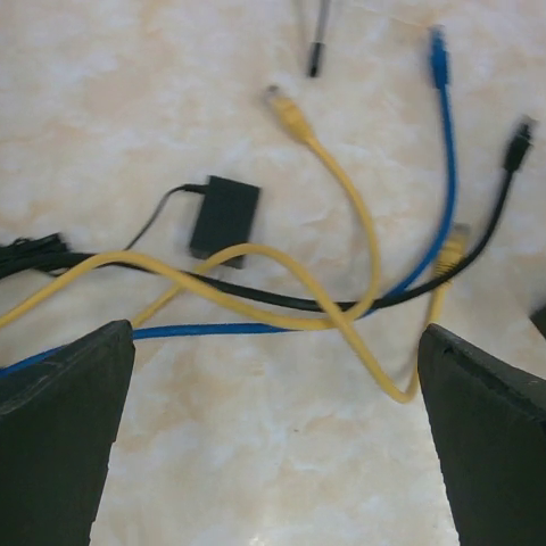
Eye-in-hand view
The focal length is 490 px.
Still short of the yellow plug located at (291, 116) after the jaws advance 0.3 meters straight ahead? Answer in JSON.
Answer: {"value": false}
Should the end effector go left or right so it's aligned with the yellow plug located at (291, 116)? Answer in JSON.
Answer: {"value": "right"}
